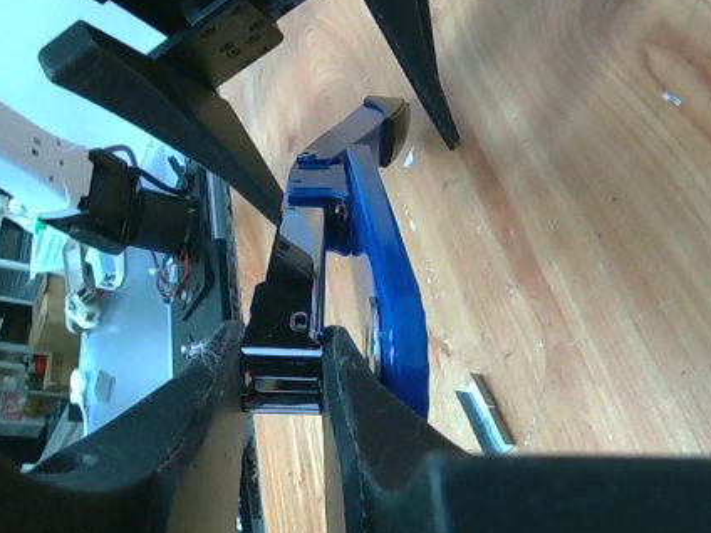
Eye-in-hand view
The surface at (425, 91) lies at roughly 9.6 inches from the camera.
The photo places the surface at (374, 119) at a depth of 10.3 inches.
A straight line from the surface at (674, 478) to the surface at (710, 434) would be 8.0 inches long.
